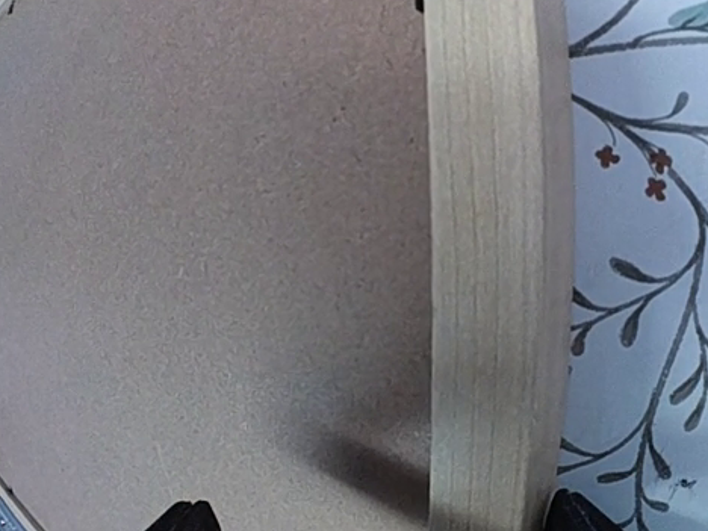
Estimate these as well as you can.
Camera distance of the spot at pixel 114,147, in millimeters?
155 mm
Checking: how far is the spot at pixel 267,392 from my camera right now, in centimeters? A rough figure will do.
13 cm
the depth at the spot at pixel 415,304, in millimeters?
102 mm
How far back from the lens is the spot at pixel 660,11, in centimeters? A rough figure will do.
7 cm
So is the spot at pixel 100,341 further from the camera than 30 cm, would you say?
No
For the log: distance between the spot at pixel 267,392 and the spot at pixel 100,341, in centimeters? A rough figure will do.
9 cm
